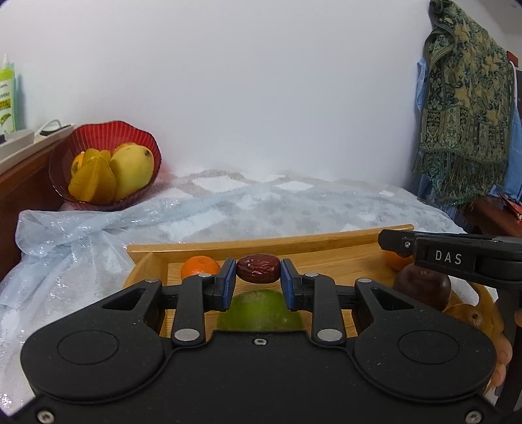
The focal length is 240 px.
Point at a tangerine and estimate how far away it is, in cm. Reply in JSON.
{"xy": [200, 266], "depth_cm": 20.2}
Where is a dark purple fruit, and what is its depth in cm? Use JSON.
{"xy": [424, 287], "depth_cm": 17.9}
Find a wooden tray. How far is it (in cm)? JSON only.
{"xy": [271, 245], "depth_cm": 26.1}
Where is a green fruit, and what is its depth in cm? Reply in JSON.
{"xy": [261, 310], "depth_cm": 13.3}
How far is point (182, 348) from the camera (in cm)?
5.4
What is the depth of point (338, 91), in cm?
53.7
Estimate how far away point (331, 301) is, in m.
0.080
